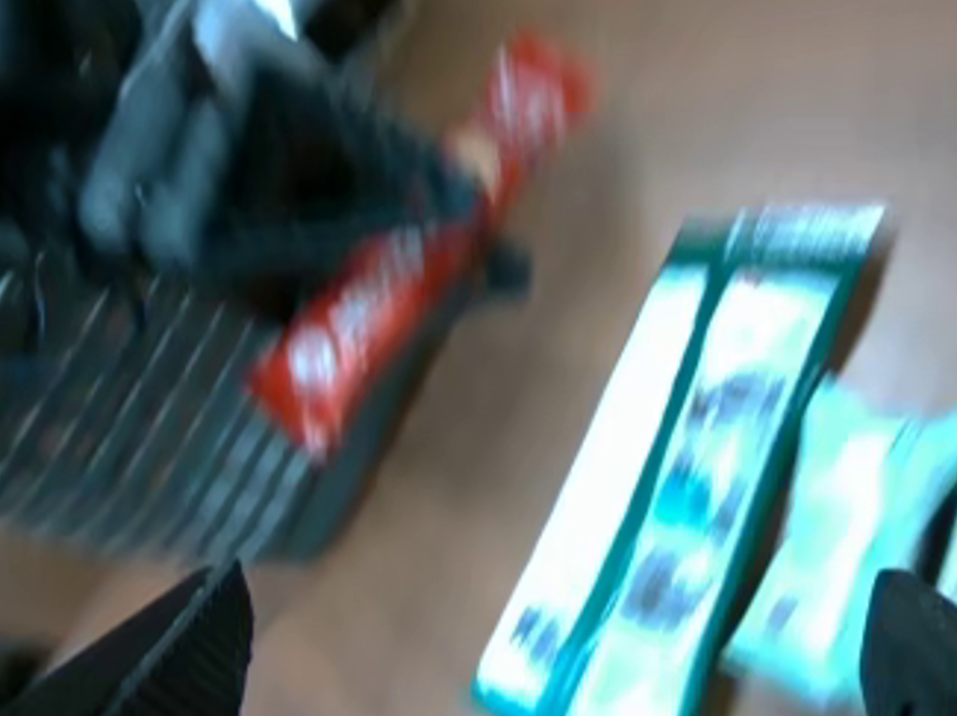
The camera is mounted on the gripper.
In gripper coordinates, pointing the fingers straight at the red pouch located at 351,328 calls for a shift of 0.064 m left and 0.069 m down.
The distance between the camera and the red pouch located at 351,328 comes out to 0.294 m.
